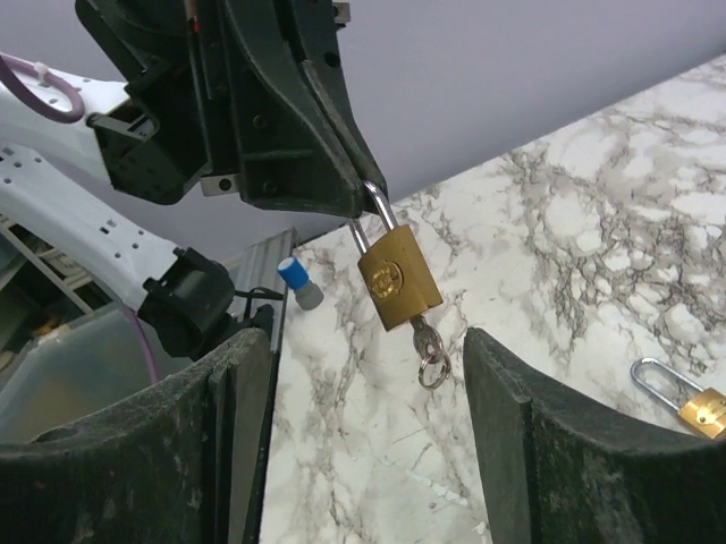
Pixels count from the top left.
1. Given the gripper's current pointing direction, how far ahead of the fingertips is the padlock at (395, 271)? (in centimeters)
3.2 cm.
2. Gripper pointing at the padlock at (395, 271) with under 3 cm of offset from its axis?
Yes.
